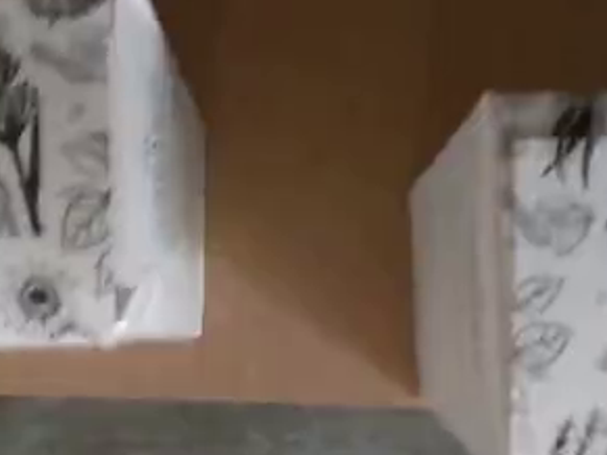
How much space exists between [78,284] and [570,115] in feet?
0.27

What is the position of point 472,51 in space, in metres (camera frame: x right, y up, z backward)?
(0.052, 0.054, -0.385)

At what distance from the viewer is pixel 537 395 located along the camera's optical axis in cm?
19.5

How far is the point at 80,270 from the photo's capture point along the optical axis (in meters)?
0.20

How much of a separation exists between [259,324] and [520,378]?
19.2 cm

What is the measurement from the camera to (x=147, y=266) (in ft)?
0.71

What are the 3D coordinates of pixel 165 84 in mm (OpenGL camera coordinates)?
(-27, 28, -249)

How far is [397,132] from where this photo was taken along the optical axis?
0.38 m

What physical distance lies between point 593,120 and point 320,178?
0.621 feet

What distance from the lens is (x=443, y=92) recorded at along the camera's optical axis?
1.261 feet

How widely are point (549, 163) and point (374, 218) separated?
0.613 ft

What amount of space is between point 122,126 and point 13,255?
0.03 meters

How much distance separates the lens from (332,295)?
381 millimetres

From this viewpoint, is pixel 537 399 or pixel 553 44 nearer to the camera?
pixel 537 399

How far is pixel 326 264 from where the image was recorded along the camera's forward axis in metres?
0.38

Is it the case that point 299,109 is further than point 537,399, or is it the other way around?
point 299,109

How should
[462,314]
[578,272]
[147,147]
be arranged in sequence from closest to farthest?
[578,272], [147,147], [462,314]

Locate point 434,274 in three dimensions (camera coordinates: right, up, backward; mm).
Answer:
(32, -11, -302)

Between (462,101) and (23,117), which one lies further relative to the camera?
(462,101)

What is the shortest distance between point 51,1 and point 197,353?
0.648ft

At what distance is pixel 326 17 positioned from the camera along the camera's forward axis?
0.39 m

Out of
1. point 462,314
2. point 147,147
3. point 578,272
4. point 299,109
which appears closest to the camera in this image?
point 578,272

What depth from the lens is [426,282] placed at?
1.093 feet
